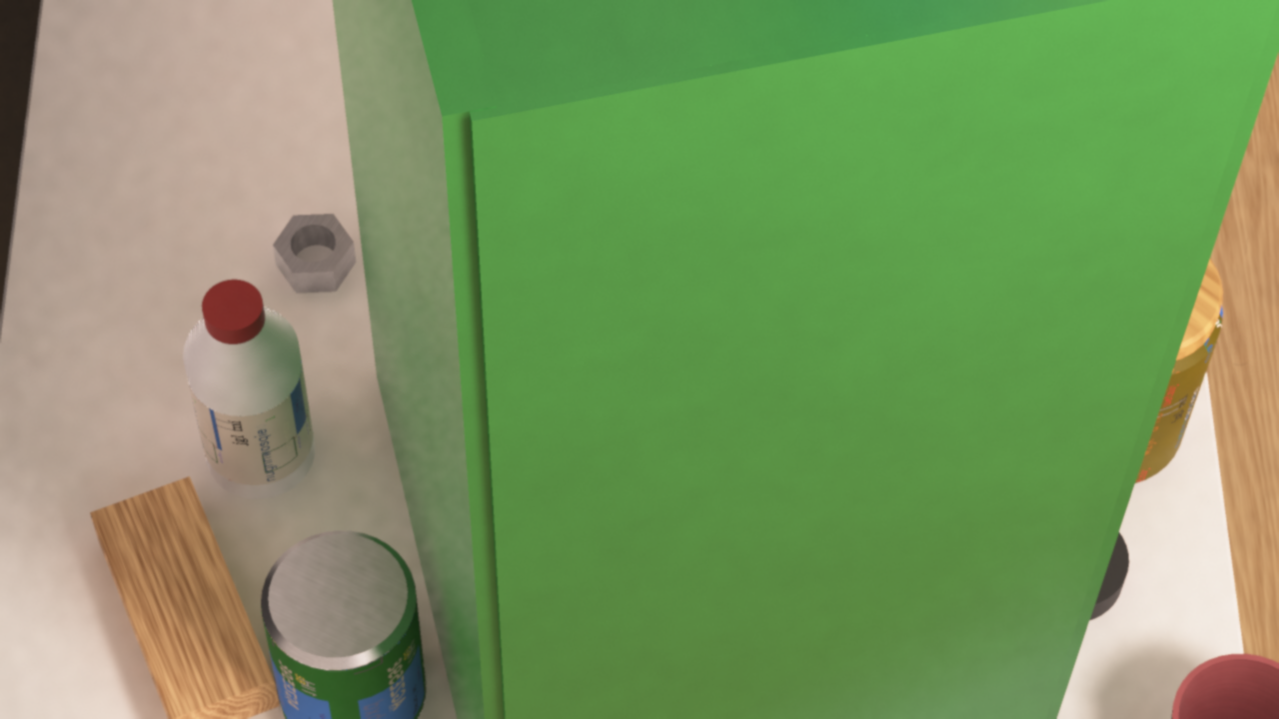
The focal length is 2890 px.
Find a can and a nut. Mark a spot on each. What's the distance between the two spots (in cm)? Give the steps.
Can: at (344, 630), depth ≈ 136.5 cm
Nut: at (309, 236), depth ≈ 160.3 cm
Difference in the image plane ≈ 20.1 cm
Depth difference = 160.3 - 136.5 = 23.8 cm
Distance = √(difference in the image plane² + depth difference²) = √(20.1² + 23.8²) = 31.2 cm
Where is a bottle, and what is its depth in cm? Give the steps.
Location: (249, 393)
Opposite edges: (192, 399), (304, 377)
Span in the image = √((304 - 192)² + (399 - 377)²) = 114 px
Actual span ≈ 5.7 cm
Depth = focal length × actual span / span in the image = 2890 × 5.7 / 114 = 144.5 cm
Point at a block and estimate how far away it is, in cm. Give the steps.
Location: (184, 605)
Opposite edges: (132, 629), (236, 589)
Span in the image = √((236 - 132)² + (629 - 589)²) = 111 px
Actual span ≈ 5.5 cm
Depth = focal length × actual span / span in the image = 2890 × 5.5 / 111 = 143.2 cm
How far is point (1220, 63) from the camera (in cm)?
95.1
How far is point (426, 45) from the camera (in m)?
0.891
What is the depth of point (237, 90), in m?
1.667
